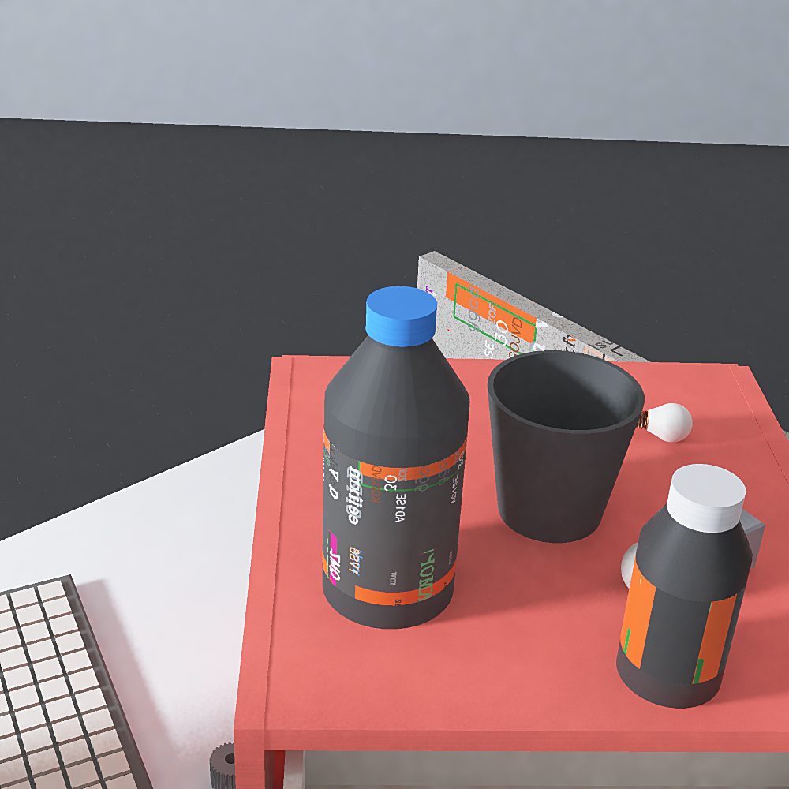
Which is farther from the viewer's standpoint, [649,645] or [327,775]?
[327,775]

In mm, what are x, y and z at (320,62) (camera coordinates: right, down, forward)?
(-217, -976, 3640)

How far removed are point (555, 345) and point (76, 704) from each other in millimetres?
490

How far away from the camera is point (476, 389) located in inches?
30.11

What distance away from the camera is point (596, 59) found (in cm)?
364.2

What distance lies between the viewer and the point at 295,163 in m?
3.508

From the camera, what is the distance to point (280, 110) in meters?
3.716

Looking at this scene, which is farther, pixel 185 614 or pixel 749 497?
pixel 185 614

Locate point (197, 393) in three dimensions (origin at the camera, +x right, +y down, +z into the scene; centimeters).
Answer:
(-39.2, -0.2, 246.5)

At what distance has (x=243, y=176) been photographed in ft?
11.203

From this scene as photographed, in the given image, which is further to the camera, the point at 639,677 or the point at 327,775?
the point at 327,775

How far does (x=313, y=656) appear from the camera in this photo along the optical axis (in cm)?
56.4

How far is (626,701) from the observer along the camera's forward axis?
1.797 ft

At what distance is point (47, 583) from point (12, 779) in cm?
18.0

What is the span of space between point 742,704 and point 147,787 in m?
0.369

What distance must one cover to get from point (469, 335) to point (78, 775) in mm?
547

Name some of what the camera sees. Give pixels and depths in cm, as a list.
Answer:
- cup (553, 462): 60.3 cm
- bottle (394, 469): 53.1 cm

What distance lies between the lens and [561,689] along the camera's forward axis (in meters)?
0.552
